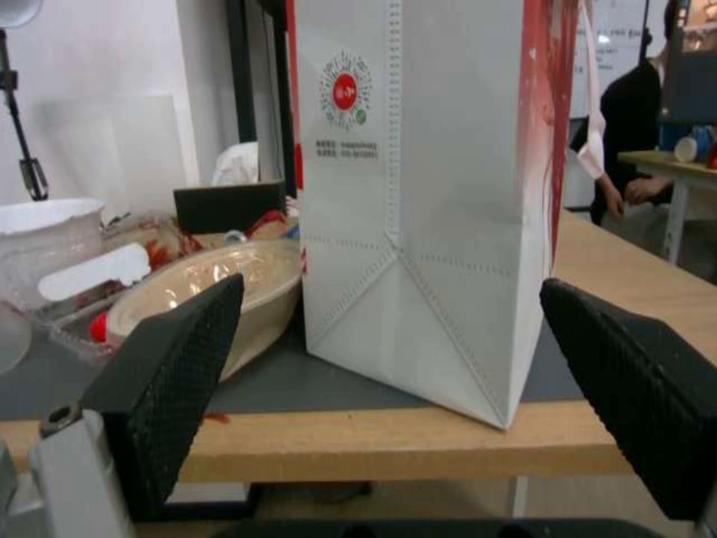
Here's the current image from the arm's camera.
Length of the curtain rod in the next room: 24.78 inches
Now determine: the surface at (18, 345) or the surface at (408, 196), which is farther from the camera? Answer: The surface at (18, 345).
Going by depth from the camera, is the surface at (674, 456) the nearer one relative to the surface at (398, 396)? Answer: Yes.
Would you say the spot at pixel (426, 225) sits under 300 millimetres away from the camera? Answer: Yes.
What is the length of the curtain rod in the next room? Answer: 24.78 inches
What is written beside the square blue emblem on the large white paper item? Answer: The emblem isn't square and blue; it is a round code with a red center.
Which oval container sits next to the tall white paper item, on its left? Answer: A beige bowl-like container
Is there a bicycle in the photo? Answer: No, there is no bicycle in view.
